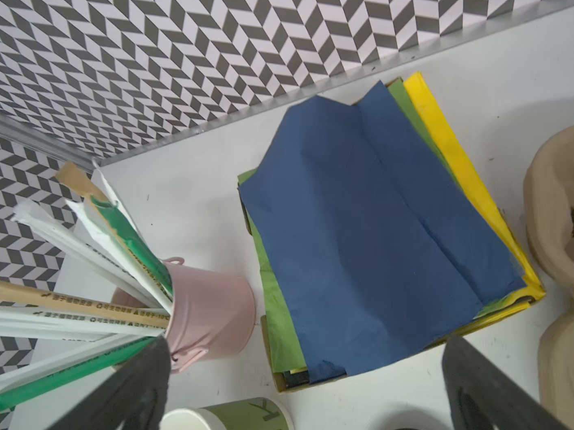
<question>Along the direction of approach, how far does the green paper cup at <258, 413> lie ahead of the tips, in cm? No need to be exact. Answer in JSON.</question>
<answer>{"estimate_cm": 7}</answer>
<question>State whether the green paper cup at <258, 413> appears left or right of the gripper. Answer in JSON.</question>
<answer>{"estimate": "left"}</answer>
